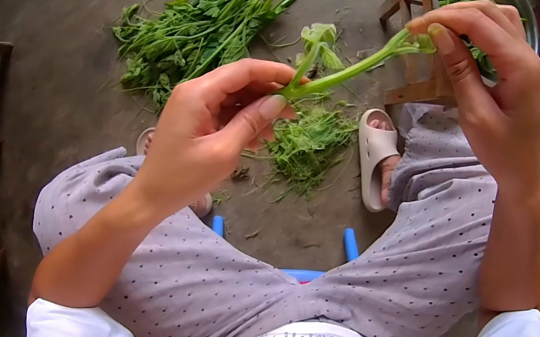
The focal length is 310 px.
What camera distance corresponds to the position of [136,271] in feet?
1.094

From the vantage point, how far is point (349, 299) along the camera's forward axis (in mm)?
405

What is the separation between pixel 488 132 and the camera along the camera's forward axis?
0.464 ft

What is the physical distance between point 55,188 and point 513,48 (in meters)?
0.434

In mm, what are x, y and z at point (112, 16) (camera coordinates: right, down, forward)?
(-430, -410, 676)

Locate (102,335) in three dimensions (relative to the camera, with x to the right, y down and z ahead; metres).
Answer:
(-0.165, 0.162, 0.234)

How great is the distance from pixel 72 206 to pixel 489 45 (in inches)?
15.70

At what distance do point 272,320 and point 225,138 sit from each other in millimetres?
303

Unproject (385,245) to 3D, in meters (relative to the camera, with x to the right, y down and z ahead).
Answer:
(0.171, 0.114, 0.425)

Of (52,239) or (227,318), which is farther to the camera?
(227,318)

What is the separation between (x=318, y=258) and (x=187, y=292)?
486mm

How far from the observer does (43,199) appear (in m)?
0.295

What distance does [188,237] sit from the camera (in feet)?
1.389

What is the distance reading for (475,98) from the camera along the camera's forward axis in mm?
143

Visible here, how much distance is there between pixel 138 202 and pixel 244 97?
4.23 inches

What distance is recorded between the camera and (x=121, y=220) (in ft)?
0.639

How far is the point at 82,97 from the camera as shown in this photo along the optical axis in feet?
2.330

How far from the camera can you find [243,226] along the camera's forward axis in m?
0.790

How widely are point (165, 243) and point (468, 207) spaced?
38.2cm
